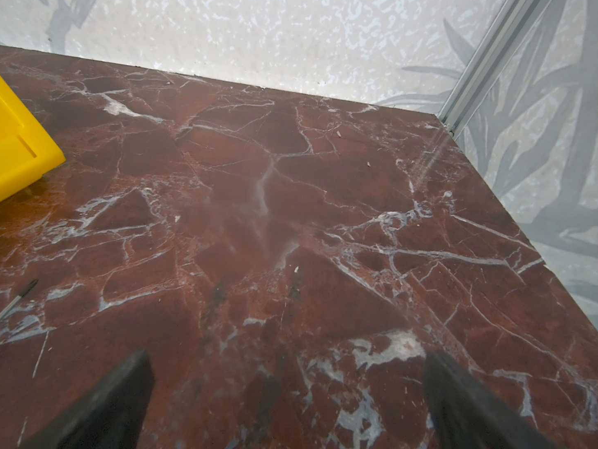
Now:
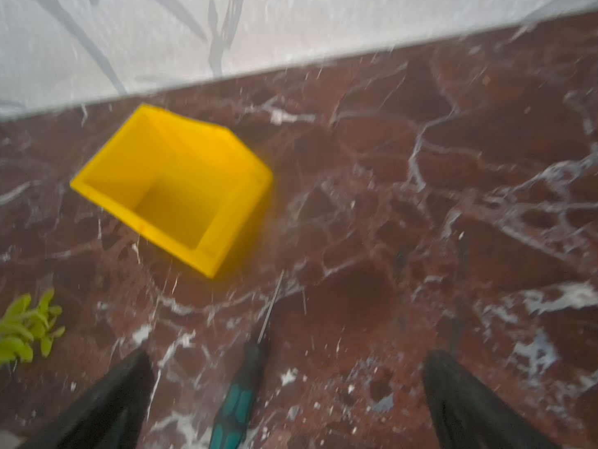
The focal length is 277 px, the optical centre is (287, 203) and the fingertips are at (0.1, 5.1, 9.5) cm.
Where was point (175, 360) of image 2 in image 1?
out of view
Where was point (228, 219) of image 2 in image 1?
out of view
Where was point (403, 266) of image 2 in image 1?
[220, 303]
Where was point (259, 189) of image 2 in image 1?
[27, 165]
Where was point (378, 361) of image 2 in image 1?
out of view
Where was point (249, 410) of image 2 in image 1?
out of view
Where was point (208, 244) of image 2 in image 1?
out of view
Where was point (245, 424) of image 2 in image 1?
out of view
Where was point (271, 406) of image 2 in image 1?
out of view
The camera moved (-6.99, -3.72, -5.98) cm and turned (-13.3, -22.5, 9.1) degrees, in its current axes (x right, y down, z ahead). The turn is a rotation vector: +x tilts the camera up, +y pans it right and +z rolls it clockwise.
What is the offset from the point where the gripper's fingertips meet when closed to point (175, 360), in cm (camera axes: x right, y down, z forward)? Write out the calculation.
Same point in image 1: out of view, so can't triangulate
Estimated depth: about 26.5 cm
Right of the camera: about -10.7 cm
Down from the camera: about 14.0 cm
From the fingertips = (right, down, depth) - fingertips = (-10.7, 14.0, 26.5) - (0.1, 5.1, 9.5) = (-10.8, 8.9, 17.0) cm
Between the fingers? no
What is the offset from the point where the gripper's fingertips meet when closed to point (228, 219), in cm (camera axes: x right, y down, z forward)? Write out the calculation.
Same point in image 1: out of view, so can't triangulate
Estimated depth: about 28.1 cm
Right of the camera = (x - centre x) * depth / focal length = (228 - 287) * 28.1 / 277 = -6.0 cm
Down from the camera = (y - centre y) * depth / focal length = (219 - 203) * 28.1 / 277 = 1.6 cm
From the fingertips = (right, down, depth) - fingertips = (-6.0, 1.6, 28.1) - (0.1, 5.1, 9.5) = (-6.1, -3.5, 18.6) cm
Between the fingers? no
